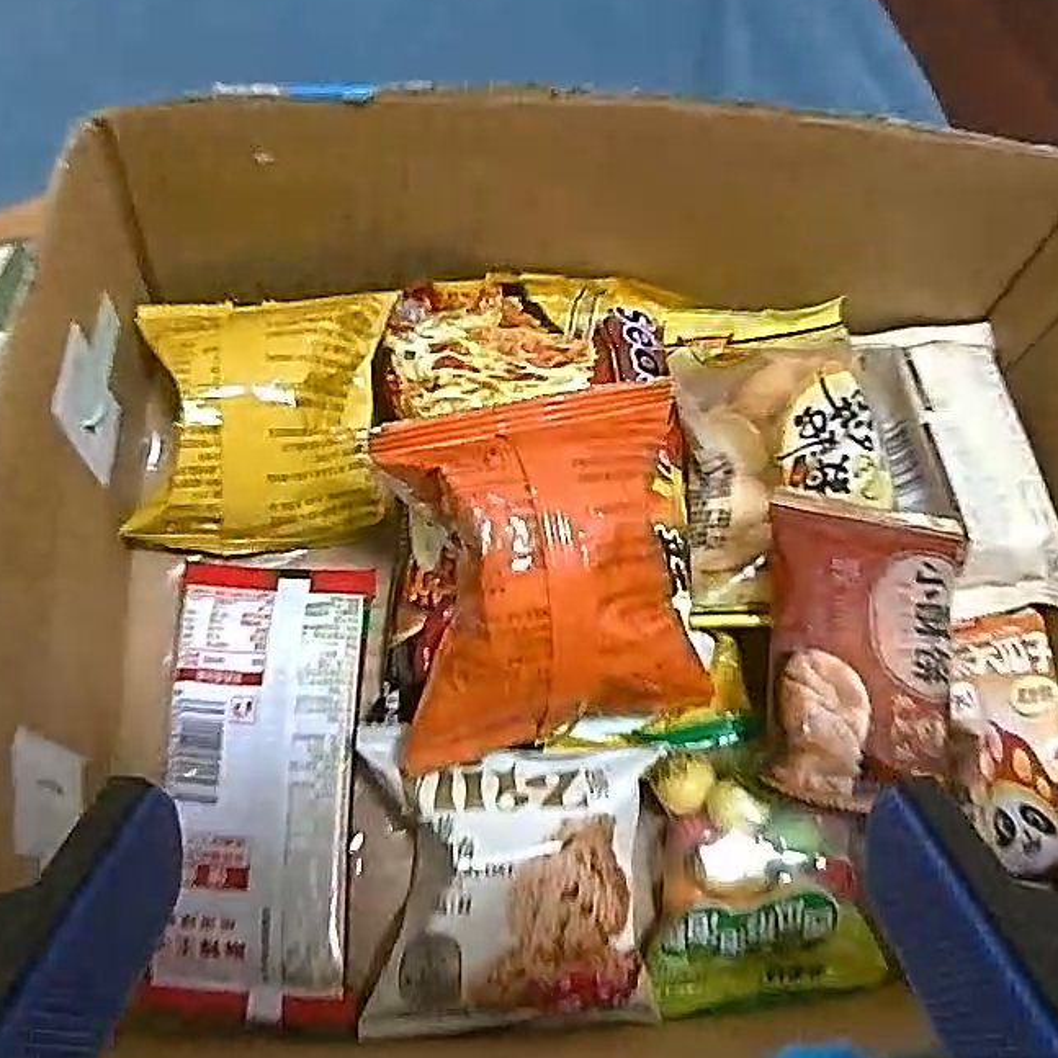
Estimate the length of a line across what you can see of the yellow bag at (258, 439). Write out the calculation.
Real size: about 7.6 cm
Endpoints: (254, 551), (264, 303)
Size in pixels = sqrt((264 - 254)^2 + (551 - 303)^2) = 248 px
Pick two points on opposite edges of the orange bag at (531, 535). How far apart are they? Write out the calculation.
Real size: about 8.3 cm
Endpoints: (515, 405), (557, 729)
Size in pixels = sqrt((557 - 515)^2 + (729 - 405)^2) = 327 px
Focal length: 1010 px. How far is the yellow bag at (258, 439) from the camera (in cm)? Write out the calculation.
Depth = focal length * real size / size in pixels = 1010 * 7.6 / 248 = 31.0 cm
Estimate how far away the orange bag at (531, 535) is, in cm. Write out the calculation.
Depth = focal length * real size / size in pixels = 1010 * 8.3 / 327 = 25.6 cm
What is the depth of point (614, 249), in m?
0.322
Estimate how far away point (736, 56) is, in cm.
89.5
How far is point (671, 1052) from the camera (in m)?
0.206
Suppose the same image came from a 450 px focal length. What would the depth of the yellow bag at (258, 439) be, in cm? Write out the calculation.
Depth = focal length * real size / size in pixels = 450 * 7.6 / 248 = 13.8 cm
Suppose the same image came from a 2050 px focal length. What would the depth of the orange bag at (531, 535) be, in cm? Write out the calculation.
Depth = focal length * real size / size in pixels = 2050 * 8.3 / 327 = 52.0 cm
